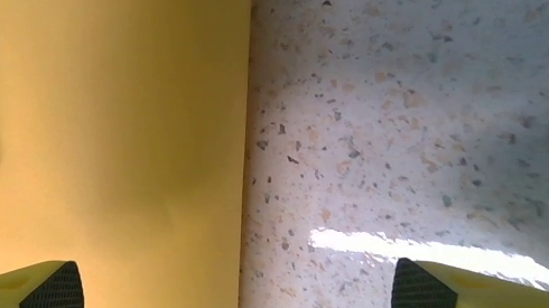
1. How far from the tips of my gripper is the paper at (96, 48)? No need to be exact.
From the fingertips, the distance to the paper at (96, 48) comes to 6 cm.
